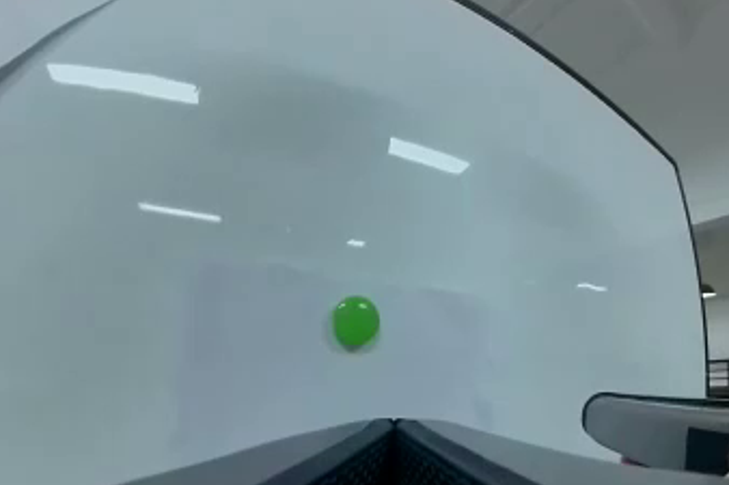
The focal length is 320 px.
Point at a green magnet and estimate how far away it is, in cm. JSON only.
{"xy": [354, 324], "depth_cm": 19.5}
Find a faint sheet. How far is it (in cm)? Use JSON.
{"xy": [438, 345], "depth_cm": 22.3}
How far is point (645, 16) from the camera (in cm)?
147.7
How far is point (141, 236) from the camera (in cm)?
15.1
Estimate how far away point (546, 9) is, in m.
1.570
